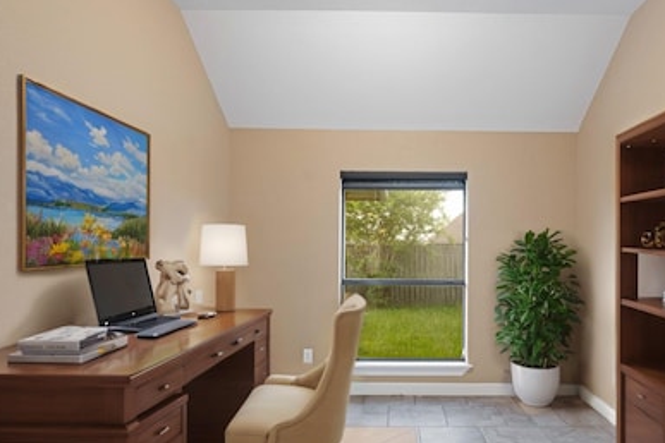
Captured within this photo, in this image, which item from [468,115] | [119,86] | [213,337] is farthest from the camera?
[468,115]

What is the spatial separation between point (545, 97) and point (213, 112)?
106 inches

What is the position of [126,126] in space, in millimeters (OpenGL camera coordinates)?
(-1049, 487, -2522)

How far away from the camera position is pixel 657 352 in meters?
2.21

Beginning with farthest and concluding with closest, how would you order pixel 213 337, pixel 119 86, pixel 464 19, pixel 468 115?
1. pixel 468 115
2. pixel 464 19
3. pixel 119 86
4. pixel 213 337

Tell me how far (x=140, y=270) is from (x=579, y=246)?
3272 millimetres

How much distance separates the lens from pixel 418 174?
150 inches

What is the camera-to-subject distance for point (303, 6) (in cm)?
303

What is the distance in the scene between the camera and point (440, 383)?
3632mm

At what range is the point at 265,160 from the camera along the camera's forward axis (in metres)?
3.98

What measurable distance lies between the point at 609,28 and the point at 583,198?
1.29m

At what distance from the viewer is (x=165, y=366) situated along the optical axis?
5.24 ft

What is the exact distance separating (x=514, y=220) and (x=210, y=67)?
276 centimetres

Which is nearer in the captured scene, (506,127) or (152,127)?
(152,127)

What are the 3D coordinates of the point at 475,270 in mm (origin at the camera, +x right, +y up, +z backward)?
(1273, -435, -3637)

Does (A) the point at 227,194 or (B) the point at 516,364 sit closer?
(B) the point at 516,364

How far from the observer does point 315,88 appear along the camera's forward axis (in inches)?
142

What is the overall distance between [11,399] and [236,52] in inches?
106

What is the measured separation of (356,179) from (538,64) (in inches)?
69.0

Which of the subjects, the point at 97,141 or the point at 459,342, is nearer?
the point at 97,141

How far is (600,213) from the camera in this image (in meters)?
3.08

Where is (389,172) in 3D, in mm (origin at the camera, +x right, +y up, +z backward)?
(531, 426, -3840)

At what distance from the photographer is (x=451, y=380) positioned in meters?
3.62
